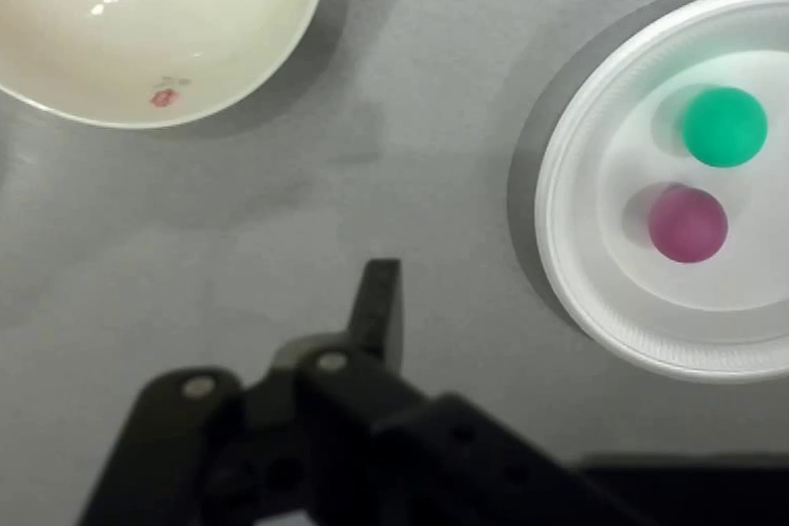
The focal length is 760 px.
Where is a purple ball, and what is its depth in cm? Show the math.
Position in the image: (686, 217)
Edge pixels: (659, 196), (716, 253)
Span in pixels = √((716 - 659)² + (253 - 196)²) = 81 px
Physical span ≈ 3.9 cm
Depth = focal length · physical span / span in pixels = 760 · 3.9 / 81 = 36.6 cm
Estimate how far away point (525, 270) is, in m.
0.431
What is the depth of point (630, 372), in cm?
46.2
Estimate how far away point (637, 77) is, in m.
0.365
